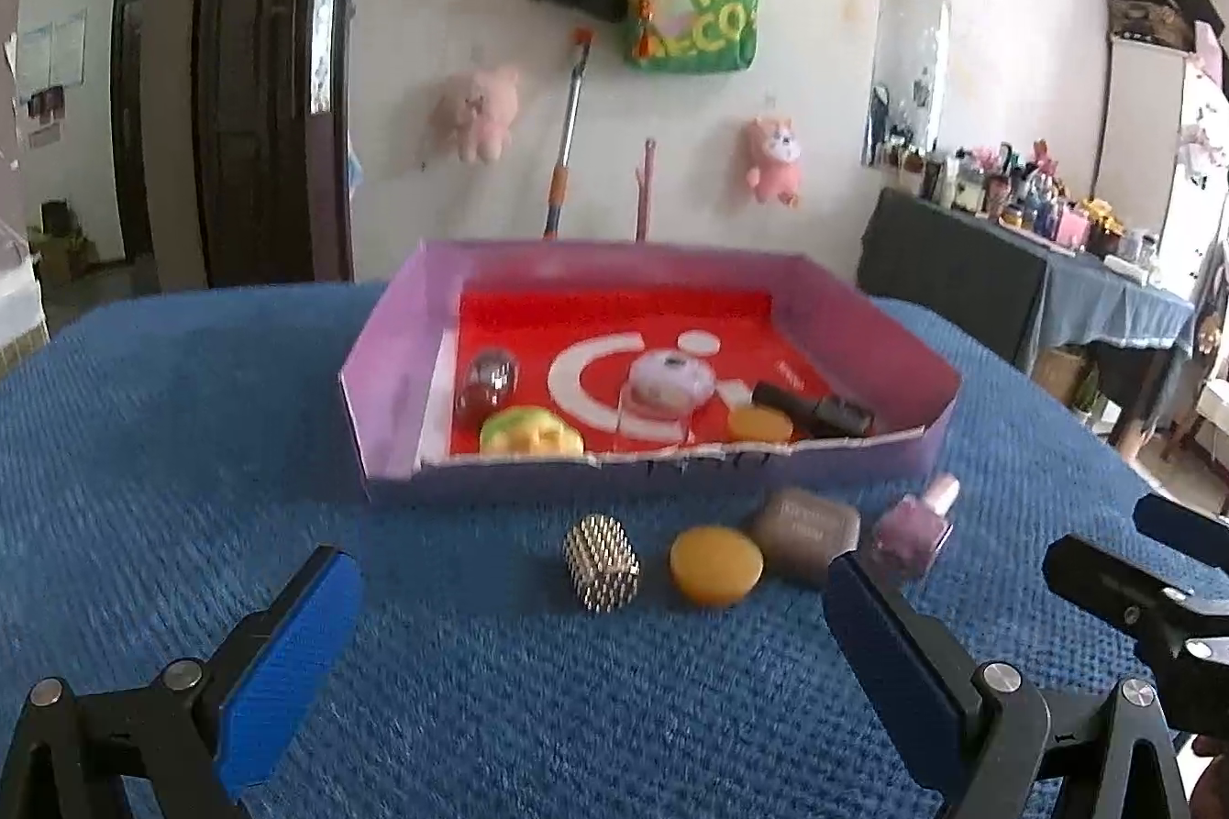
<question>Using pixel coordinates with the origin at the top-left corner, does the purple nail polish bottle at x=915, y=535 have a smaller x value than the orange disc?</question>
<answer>no</answer>
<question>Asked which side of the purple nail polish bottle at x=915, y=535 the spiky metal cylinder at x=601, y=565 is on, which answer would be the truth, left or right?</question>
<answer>left</answer>
